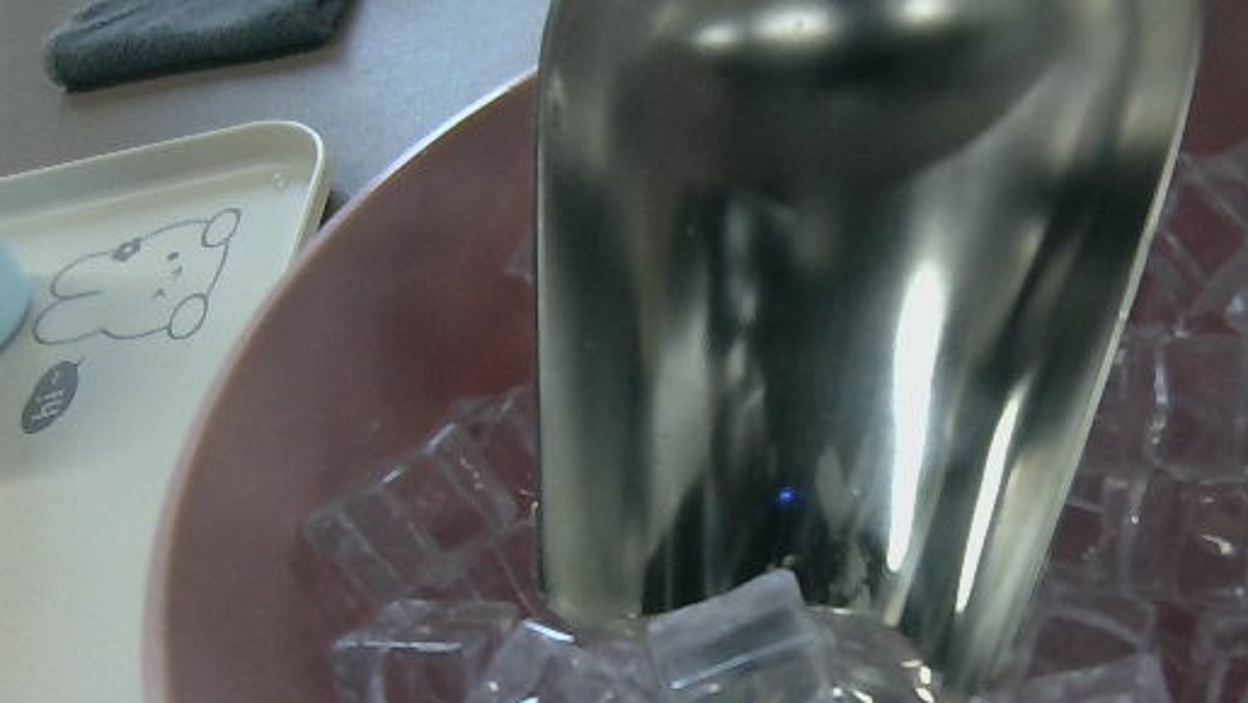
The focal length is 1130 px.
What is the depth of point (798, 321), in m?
0.162
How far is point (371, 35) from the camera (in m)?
0.437
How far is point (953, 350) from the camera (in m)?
0.159
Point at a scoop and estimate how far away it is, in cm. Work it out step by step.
Position in the image: (859, 144)
Endpoints: (539, 300), (1128, 300)
Apparent span = 1128 - 539 = 589 px
True span: about 8.4 cm
Depth = focal length * true span / apparent span = 1130 * 8.4 / 589 = 16.1 cm
